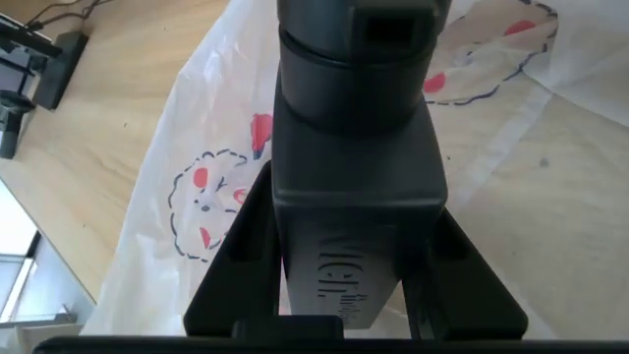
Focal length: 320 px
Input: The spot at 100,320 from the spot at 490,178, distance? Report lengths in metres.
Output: 0.191 metres.
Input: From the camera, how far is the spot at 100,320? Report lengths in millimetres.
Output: 151 millimetres.
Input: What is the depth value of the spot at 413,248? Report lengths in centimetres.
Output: 8.1 centimetres.
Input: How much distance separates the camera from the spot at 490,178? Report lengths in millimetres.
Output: 138 millimetres.
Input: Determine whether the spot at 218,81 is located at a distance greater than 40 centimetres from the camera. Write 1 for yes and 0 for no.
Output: 0
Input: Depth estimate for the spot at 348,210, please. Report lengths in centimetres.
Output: 6.8 centimetres.
